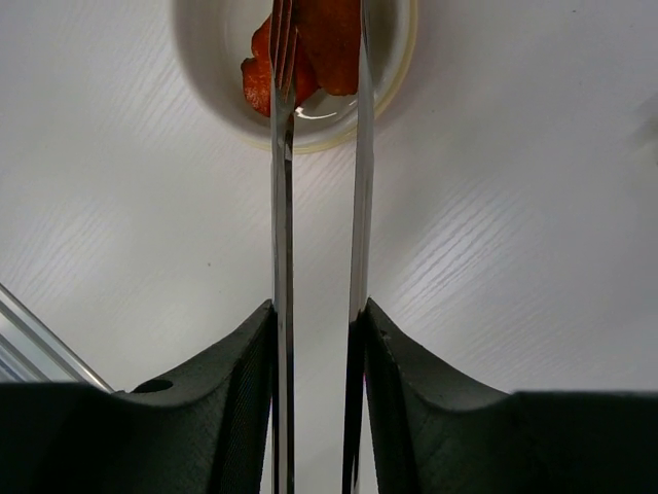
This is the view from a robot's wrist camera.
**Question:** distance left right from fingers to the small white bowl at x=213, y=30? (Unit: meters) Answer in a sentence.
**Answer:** To be in line with the small white bowl at x=213, y=30, the fingertips should slide 0.06 m to the left.

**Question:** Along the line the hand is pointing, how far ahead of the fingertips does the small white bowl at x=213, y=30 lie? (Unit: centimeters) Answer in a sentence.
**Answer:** The approach-axis offset between the TCP and the small white bowl at x=213, y=30 is 14 cm.

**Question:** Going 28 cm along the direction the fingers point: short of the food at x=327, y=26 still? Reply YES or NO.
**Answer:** NO

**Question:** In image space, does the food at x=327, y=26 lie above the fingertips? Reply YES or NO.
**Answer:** YES.

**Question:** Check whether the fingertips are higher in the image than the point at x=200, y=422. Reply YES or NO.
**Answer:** YES.

